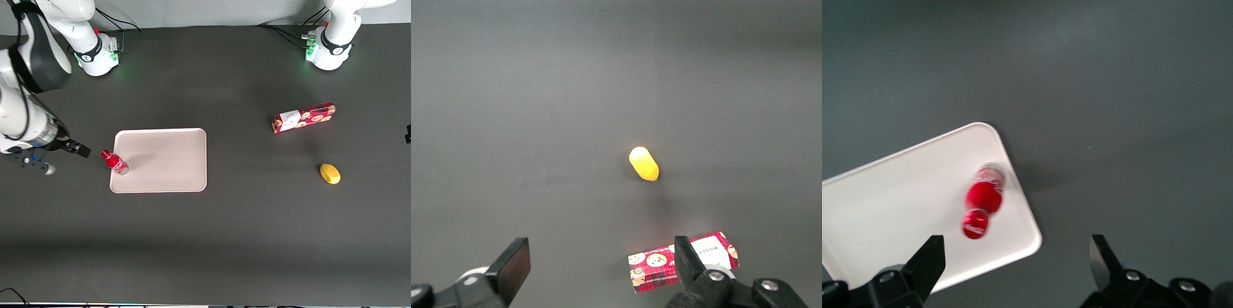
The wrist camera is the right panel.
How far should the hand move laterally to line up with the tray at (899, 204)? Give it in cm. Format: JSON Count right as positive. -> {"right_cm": -22.2}
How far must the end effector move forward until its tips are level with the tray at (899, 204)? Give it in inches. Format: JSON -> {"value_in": 10.6}
